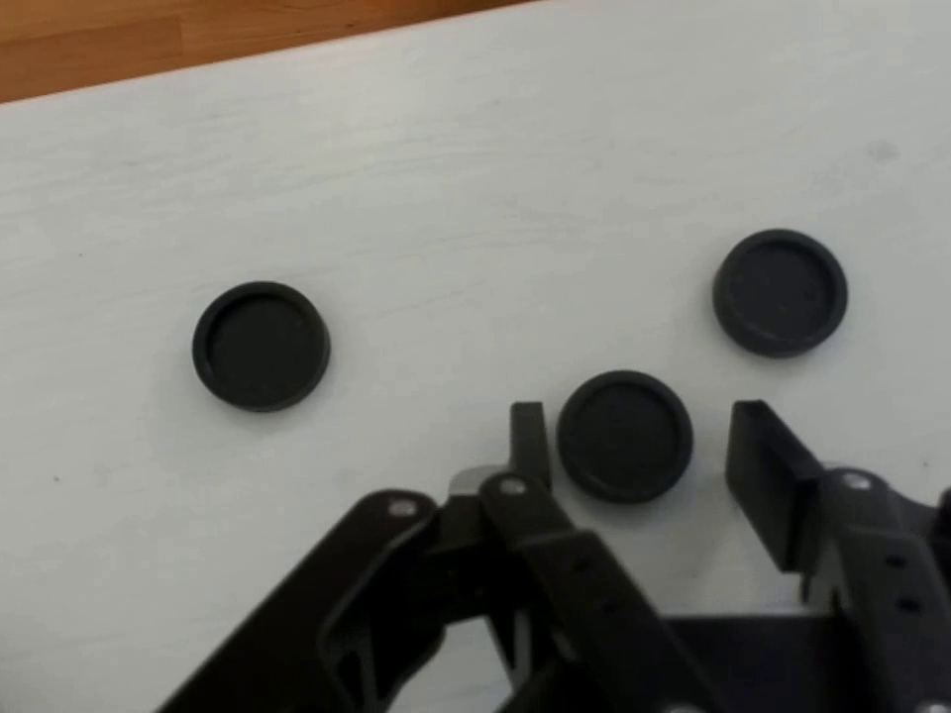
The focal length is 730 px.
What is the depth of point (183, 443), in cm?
17.5
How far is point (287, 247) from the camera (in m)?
0.186
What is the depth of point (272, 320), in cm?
17.6
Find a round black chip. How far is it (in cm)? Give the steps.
Location: (622, 439)
Edges: (625, 370), (625, 502)
Size in pixels = 502 - 370 = 132 px
True size ≈ 3.0 cm
Distance = focal length × true size / size in pixels = 730 × 3.0 / 132 = 16.6 cm
